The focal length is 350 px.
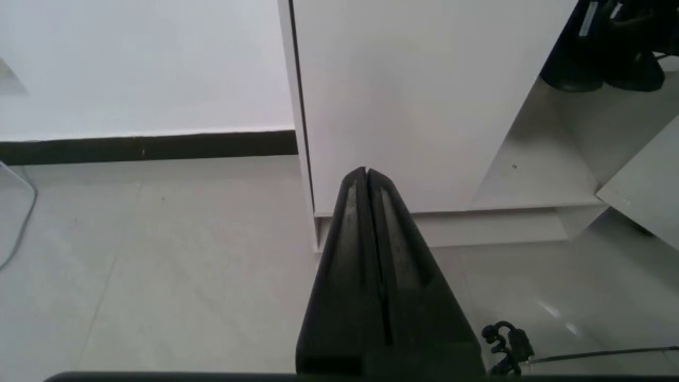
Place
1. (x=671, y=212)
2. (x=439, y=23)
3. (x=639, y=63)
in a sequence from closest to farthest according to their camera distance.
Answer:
(x=439, y=23)
(x=639, y=63)
(x=671, y=212)

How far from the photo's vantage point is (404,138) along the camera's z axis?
36.7 centimetres

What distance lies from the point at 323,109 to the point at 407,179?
5.83 inches

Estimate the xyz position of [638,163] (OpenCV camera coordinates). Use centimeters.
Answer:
(37.2, -3.9, 41.8)

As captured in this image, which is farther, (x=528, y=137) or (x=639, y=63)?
(x=528, y=137)

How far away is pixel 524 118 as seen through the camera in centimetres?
56.5

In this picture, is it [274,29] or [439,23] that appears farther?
[274,29]

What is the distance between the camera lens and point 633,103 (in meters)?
0.421

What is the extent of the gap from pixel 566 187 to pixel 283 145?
47.4 centimetres

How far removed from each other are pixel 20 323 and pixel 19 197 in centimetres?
24.6

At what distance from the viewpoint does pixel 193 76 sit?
1.822 ft

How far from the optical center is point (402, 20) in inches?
10.58

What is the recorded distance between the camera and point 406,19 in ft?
0.880

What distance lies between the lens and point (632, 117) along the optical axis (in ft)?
1.390

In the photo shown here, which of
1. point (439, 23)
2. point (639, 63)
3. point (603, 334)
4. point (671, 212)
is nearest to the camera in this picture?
point (439, 23)

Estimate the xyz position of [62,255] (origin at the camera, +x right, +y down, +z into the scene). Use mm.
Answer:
(-447, 97, 567)

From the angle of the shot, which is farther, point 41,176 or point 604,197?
point 41,176

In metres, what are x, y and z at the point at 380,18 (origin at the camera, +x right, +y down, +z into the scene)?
(0.035, -0.137, 0.266)

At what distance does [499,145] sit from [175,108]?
51.5 cm

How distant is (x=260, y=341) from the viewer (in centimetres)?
49.6

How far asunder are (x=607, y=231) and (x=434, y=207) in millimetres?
375

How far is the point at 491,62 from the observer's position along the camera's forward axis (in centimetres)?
30.0

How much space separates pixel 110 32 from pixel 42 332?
44.4 cm
